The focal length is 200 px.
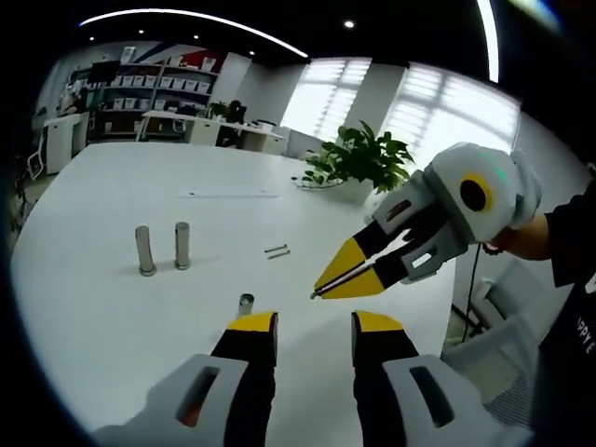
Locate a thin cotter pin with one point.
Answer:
(318, 293)

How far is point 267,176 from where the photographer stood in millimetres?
748

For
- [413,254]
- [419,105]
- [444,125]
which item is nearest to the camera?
[413,254]

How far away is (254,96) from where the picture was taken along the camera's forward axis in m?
4.631

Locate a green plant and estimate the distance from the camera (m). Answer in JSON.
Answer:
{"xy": [358, 158], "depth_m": 0.760}

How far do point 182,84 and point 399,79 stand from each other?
15.402 ft

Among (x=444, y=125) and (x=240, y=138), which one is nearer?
(x=444, y=125)

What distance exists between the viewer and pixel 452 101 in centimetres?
168.4

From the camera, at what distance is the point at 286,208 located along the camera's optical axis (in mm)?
544

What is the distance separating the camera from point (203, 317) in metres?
0.186

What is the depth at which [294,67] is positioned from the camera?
380.6cm

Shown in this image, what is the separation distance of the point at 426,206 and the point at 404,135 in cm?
270.3

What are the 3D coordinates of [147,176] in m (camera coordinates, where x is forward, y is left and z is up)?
(0.388, 0.444, 0.137)

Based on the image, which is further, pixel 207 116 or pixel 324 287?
pixel 207 116

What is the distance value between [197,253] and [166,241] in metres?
0.061

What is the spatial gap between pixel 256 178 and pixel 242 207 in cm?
25.9

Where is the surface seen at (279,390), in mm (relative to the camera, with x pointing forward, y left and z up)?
(145, 31, -165)

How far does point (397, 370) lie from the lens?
0.052 m

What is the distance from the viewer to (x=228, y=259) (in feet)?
0.942
